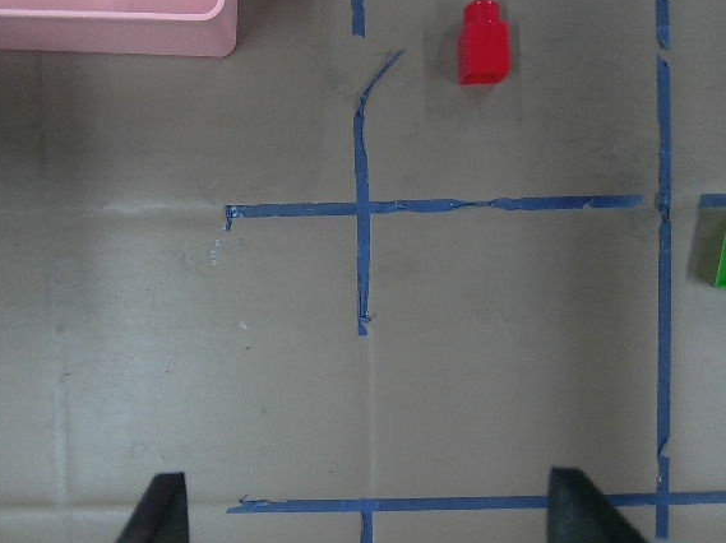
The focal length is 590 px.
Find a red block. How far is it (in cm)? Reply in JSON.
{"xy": [481, 42], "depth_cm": 43.4}
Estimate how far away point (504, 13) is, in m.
0.47
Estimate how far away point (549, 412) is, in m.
0.48
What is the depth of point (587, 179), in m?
0.47
